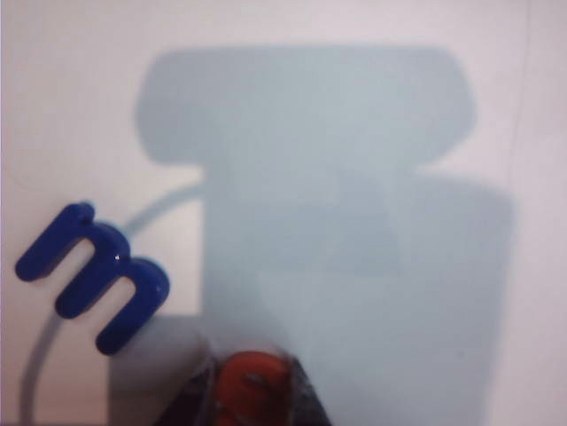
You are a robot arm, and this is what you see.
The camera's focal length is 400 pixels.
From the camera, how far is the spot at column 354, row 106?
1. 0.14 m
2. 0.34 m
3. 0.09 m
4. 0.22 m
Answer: 3
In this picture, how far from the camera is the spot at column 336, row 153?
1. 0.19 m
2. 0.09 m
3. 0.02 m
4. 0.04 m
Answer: 2
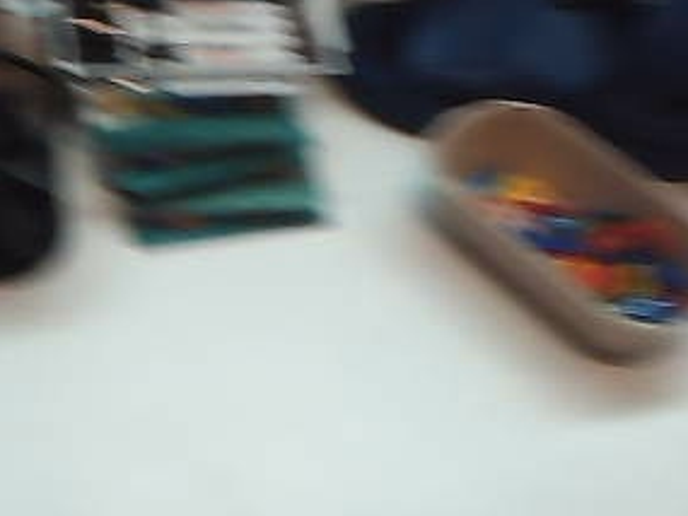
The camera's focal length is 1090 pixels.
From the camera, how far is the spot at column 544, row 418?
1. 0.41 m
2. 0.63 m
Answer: 2
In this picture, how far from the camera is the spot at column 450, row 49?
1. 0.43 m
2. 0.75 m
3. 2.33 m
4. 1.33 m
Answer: 2
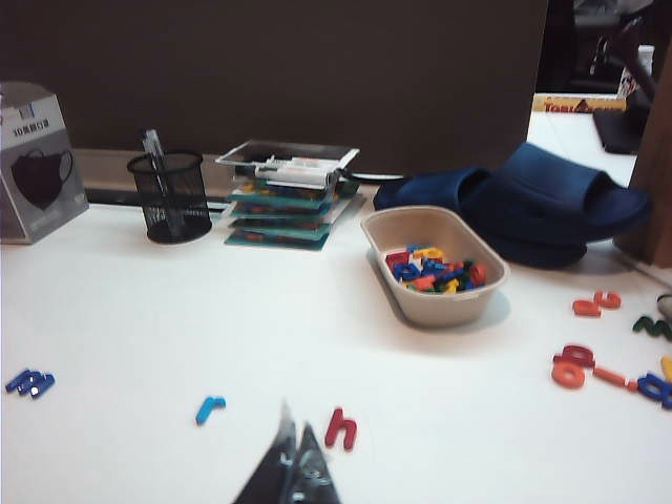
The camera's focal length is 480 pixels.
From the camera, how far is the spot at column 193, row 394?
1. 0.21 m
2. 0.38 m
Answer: 2
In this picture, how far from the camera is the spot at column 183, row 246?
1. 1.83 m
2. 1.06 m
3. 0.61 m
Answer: 3
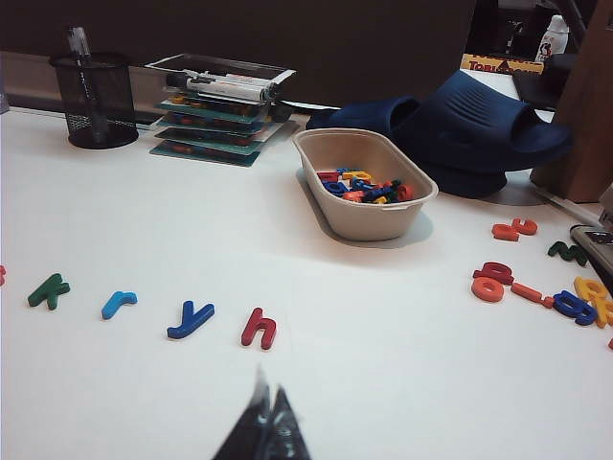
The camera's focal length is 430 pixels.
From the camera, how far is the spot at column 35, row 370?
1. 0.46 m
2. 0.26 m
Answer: 2
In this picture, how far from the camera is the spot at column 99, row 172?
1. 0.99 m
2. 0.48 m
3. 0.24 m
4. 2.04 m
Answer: 2
